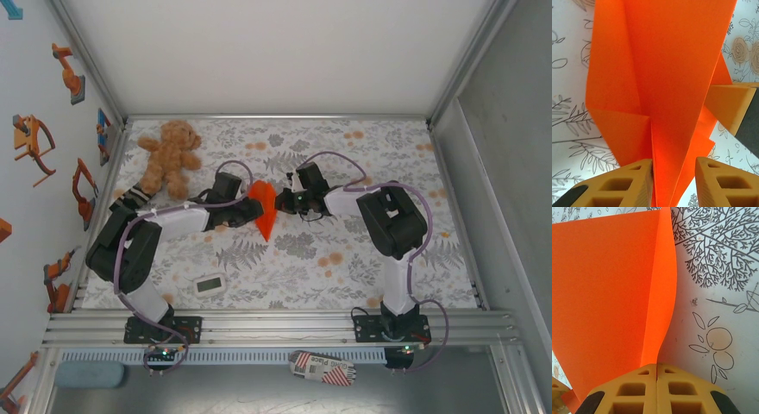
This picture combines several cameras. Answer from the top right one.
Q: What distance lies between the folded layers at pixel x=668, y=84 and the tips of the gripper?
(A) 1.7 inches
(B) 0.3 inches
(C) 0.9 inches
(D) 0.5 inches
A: (A)
